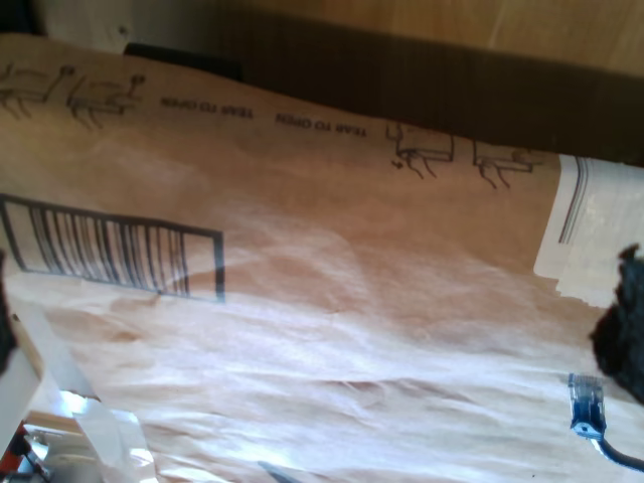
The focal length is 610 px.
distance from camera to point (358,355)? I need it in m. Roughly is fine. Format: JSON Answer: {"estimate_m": 0.24}
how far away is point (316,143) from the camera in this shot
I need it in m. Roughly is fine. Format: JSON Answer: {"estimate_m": 0.18}
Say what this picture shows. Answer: A brown paper mailer with a printed barcode and tear-to-open markings lies flat, with a blue connector on a dark cable at the lower right.
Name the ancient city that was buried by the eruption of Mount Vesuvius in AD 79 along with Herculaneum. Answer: Pompeii was buried by that eruption along with Herculaneum.
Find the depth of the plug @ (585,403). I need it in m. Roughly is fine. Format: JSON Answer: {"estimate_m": 0.24}
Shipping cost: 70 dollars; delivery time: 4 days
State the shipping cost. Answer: The shipping cost is 70 dollars.
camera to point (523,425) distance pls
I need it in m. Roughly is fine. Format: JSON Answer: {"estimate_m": 0.31}
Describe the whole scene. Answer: A creased sheet of brown paper packaging covers most of the view, with a barcode on the left and small line drawings near its top edge. A white label is at the right, and a blue connector on a dark cable is below it. Dark objects poke in at both sides, and a brown wood-like surface is visible along the top.
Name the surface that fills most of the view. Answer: Most of the view is filled by wrinkled brown paper packaging.
